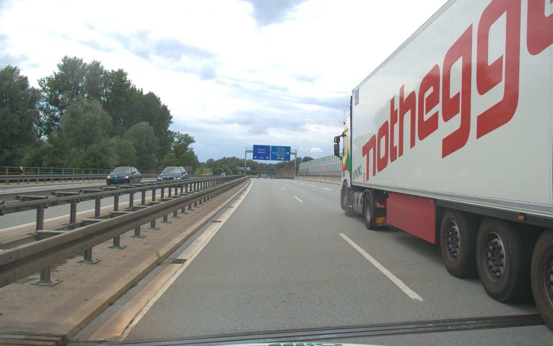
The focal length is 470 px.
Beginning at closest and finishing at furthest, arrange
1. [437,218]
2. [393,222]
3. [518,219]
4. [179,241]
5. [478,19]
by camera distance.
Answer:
1. [518,219]
2. [478,19]
3. [437,218]
4. [179,241]
5. [393,222]

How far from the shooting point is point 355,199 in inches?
575

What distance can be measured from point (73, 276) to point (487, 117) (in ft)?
18.7

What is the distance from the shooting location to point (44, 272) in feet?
15.5

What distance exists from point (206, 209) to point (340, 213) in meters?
5.09

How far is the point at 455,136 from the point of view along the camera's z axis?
677 cm

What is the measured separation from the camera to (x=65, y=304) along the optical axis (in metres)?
5.03

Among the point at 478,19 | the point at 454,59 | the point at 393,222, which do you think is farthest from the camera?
the point at 393,222

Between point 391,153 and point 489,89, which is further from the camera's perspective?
point 391,153

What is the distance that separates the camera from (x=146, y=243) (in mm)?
9148

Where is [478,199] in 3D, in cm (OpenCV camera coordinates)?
(254, 35, 599)

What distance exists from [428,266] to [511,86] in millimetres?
3571

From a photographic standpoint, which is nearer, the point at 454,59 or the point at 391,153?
the point at 454,59

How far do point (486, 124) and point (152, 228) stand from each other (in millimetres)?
7812

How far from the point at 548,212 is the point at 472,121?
1983 mm

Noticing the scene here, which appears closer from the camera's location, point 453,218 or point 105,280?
point 105,280

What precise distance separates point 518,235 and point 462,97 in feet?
6.57

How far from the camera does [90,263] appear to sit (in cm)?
688

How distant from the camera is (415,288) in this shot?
6269 millimetres

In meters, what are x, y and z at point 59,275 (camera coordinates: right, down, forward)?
(-2.92, 1.32, 6.12)

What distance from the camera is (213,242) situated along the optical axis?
34.2 ft

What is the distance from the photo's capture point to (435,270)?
24.4ft

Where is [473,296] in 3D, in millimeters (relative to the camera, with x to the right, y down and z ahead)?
(2449, 1525, 5911)
